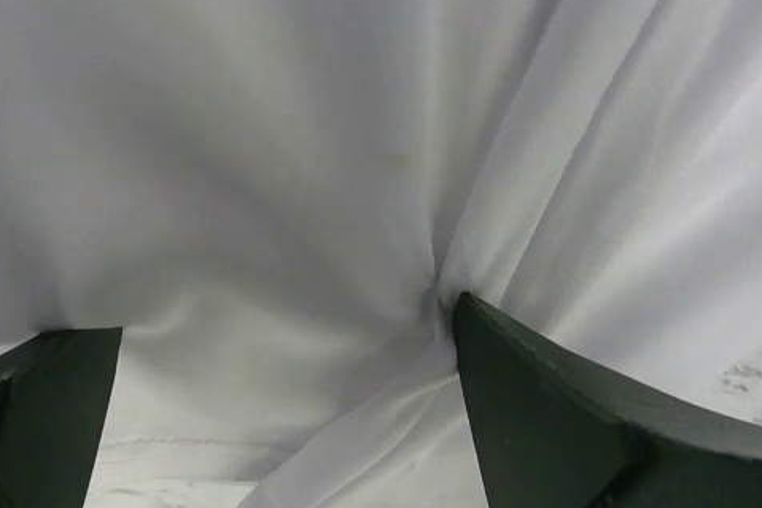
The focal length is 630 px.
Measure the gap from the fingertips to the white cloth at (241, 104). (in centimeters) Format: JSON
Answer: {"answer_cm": 5.4}
